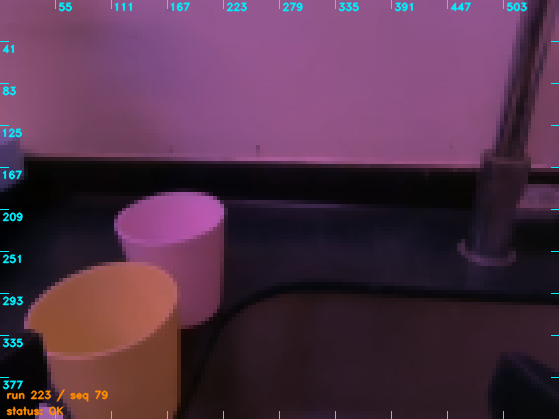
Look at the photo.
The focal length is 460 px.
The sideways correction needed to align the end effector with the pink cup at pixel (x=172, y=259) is 7 cm to the left.
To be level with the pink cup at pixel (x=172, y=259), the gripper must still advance 17 cm.
